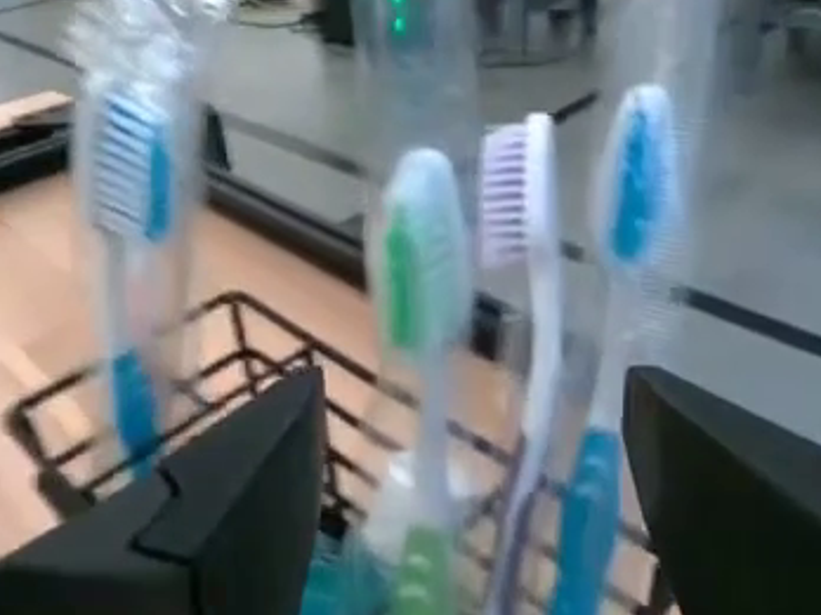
> the depth at the green-bristled toothbrush seen at <423, 267>?
A. 10.9 cm
B. 19.1 cm
C. 33.4 cm
D. 6.3 cm
A
> Say the move that gets the fingers lined up with the green-bristled toothbrush seen at <423, 267>.
0.9 cm left, 1.7 cm up
